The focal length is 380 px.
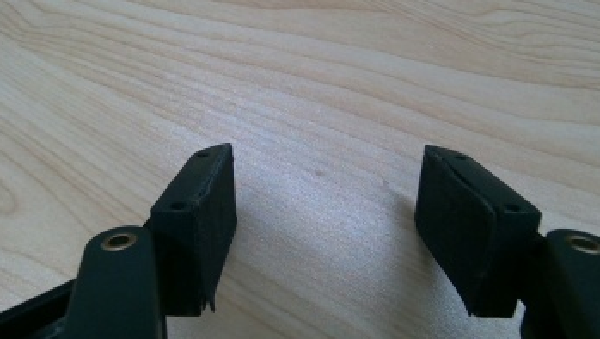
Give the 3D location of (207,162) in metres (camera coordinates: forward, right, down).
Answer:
(0.082, -0.020, -0.002)

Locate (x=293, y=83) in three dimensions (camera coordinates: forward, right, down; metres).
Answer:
(0.132, -0.002, -0.031)

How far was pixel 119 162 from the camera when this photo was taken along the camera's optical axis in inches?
4.58

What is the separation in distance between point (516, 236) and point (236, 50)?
111mm

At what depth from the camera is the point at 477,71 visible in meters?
0.14

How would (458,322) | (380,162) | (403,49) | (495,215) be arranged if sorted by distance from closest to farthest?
(495,215) < (458,322) < (380,162) < (403,49)

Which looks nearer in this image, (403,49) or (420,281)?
(420,281)

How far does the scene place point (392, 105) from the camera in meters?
0.13

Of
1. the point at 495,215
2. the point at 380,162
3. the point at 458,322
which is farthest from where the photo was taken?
the point at 380,162

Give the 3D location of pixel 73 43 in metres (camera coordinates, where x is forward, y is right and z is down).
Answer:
(0.141, -0.087, -0.048)

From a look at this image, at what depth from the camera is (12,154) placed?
11.7 cm

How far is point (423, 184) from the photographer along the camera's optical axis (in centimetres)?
8.9

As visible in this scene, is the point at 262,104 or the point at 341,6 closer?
the point at 262,104

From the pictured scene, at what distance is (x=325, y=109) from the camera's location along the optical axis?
4.99 inches

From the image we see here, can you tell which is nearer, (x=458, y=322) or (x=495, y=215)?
(x=495, y=215)

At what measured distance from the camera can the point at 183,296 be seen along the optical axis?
2.75 inches

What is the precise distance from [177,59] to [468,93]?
105mm

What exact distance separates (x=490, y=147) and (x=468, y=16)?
0.06m

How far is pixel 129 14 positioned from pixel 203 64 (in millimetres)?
43

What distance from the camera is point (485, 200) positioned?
0.07 meters

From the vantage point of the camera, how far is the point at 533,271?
66 millimetres

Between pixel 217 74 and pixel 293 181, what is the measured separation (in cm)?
5.1
